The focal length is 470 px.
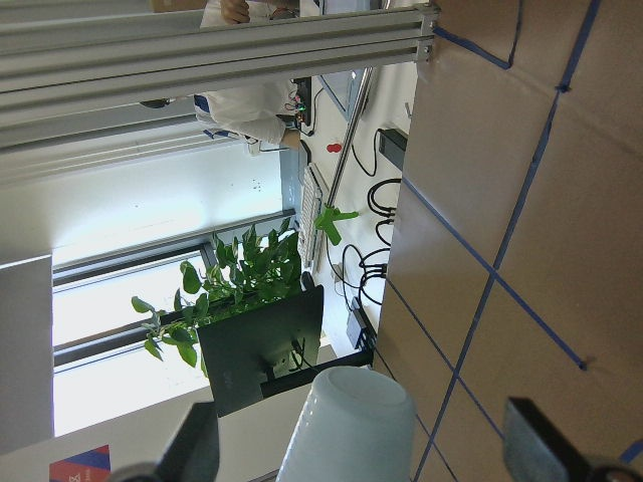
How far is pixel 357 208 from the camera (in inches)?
45.93

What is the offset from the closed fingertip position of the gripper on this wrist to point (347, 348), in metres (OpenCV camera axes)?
(0.064, 0.291, 1.348)

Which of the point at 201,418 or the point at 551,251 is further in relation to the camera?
the point at 551,251

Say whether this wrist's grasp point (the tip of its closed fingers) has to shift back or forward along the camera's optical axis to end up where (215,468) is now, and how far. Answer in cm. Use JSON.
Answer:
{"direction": "back", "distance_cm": 1.8}

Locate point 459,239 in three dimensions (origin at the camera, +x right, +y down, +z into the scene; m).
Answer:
(0.194, -0.002, 0.667)

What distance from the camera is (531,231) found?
0.53m

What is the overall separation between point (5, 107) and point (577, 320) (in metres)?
0.62

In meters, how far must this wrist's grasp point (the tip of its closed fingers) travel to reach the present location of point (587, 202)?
0.39

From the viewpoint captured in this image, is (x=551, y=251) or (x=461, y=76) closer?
(x=551, y=251)

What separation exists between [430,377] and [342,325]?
0.66 meters

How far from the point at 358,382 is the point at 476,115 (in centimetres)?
42.0

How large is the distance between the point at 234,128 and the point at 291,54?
1.22m

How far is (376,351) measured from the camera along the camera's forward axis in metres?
1.09

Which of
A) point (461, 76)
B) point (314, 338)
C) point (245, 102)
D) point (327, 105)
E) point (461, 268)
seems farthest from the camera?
point (245, 102)

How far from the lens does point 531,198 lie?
1.700 ft

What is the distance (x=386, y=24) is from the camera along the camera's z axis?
0.56 metres

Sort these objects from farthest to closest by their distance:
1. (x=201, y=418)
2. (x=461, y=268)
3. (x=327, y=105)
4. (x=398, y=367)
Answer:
(x=327, y=105), (x=398, y=367), (x=461, y=268), (x=201, y=418)

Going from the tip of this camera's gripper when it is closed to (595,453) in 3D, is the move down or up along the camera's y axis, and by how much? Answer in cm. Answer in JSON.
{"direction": "down", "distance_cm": 18.2}

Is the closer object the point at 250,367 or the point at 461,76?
the point at 461,76

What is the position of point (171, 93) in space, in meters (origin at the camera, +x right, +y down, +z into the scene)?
(-0.165, -0.160, 0.506)

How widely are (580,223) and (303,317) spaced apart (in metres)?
0.81

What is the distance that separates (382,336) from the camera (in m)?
1.04

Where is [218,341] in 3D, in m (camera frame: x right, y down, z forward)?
(-0.247, 0.237, 1.098)

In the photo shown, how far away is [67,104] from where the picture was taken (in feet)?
1.56

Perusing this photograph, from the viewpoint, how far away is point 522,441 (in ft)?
0.43

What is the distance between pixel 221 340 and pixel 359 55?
75.8 centimetres

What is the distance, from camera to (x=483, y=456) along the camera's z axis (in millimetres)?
759
